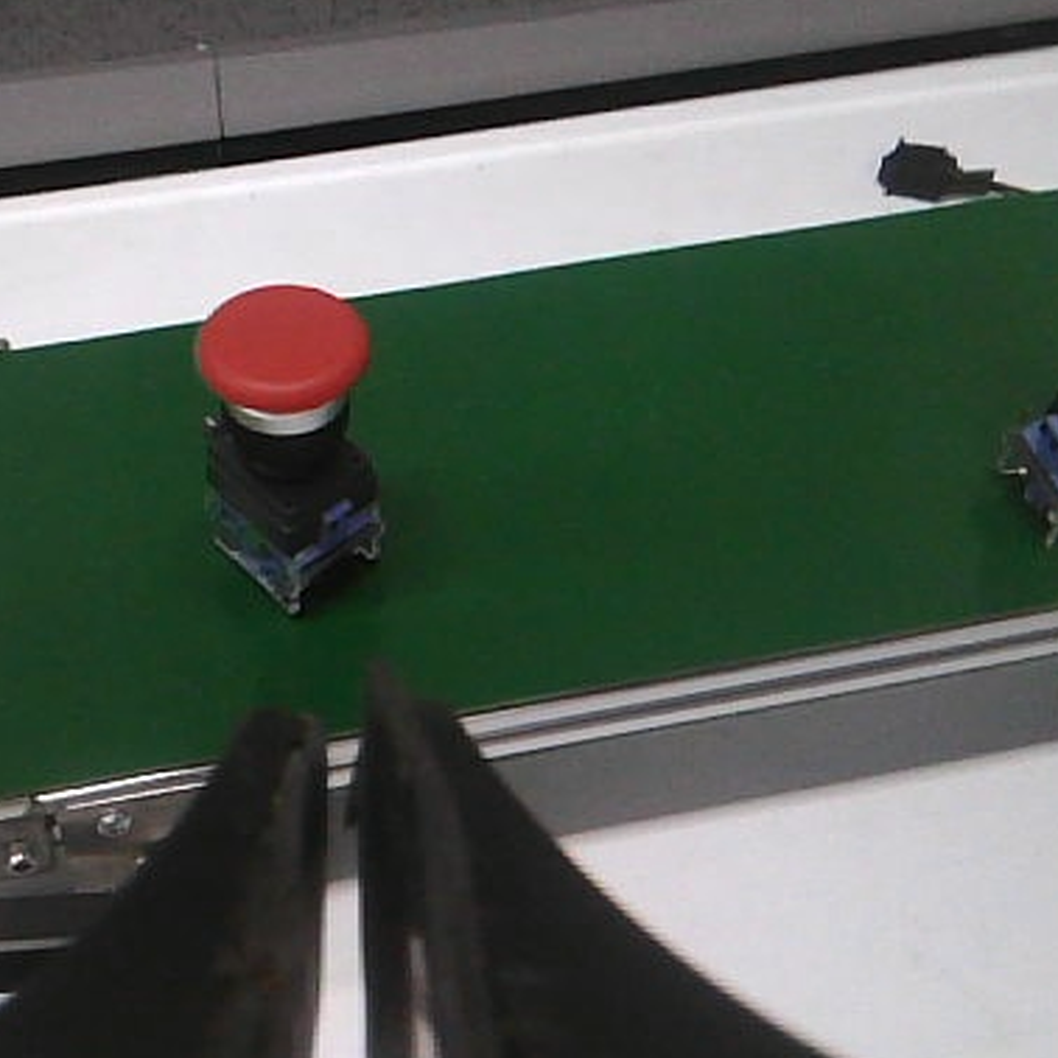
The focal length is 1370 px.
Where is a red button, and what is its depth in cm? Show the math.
Pixel: (284, 348)
Edges: (197, 349), (368, 349)
Size in pixels = 368 - 197 = 171 px
Real size ≈ 3.7 cm
Depth = focal length × real size / size in pixels = 1370 × 3.7 / 171 = 29.6 cm
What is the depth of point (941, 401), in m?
0.381
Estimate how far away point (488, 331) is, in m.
0.405
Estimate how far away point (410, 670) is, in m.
0.329
